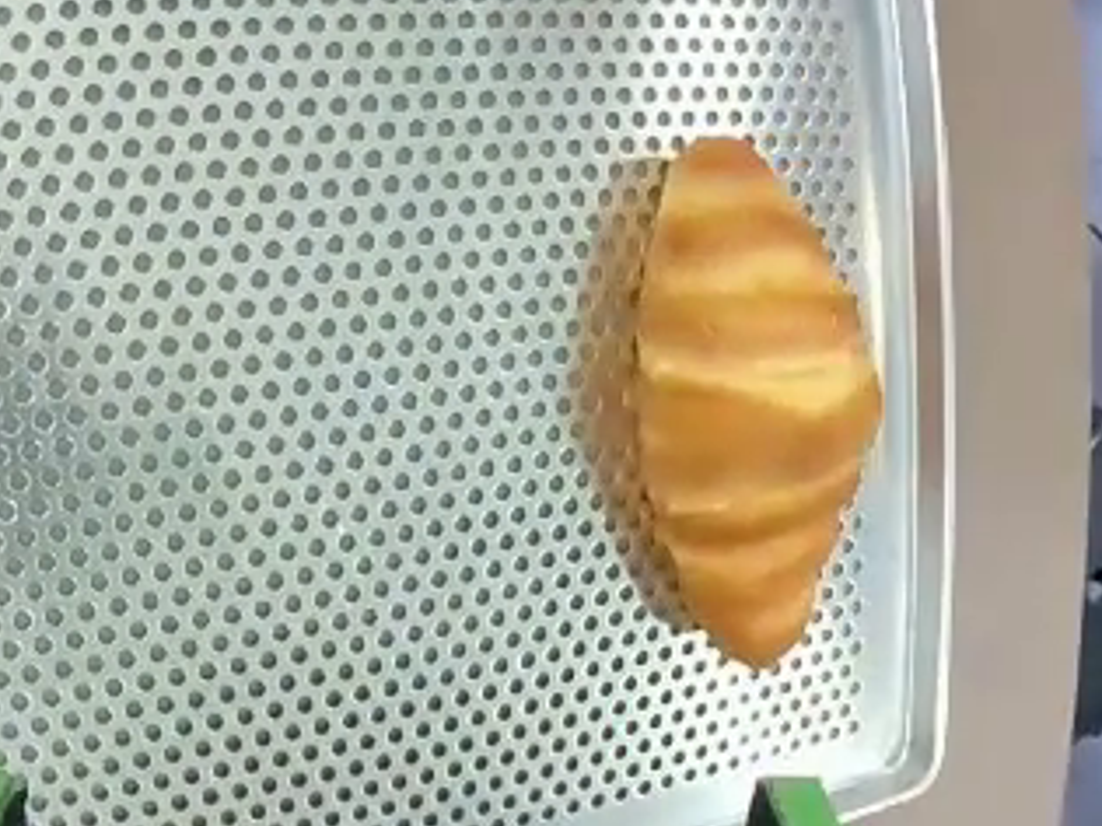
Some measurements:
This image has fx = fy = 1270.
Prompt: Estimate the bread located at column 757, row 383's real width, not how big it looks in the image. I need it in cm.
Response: That'd be about 6.6 centimeters.

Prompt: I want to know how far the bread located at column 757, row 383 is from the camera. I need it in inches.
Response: Its depth is about 12.1 inches.

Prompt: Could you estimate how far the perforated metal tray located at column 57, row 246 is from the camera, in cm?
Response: The depth is 29.4 centimeters.

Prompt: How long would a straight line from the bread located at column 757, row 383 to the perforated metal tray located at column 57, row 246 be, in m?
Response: Around 0.175 meters.

